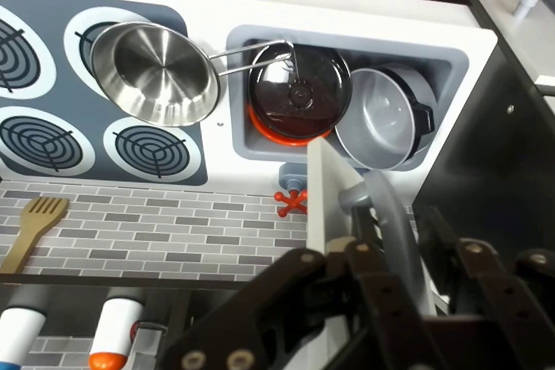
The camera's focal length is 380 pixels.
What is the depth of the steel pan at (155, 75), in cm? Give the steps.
Physical span ~ 8.8 cm
Opposite edges: (182, 125), (193, 43)
Span in pixels = sqrt((193 - 182)**2 + (125 - 43)**2) = 83 px
Depth = focal length * physical span / span in pixels = 380 * 8.8 / 83 = 40.3 cm
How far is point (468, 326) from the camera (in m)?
0.094
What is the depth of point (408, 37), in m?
0.382
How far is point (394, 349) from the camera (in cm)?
7.5
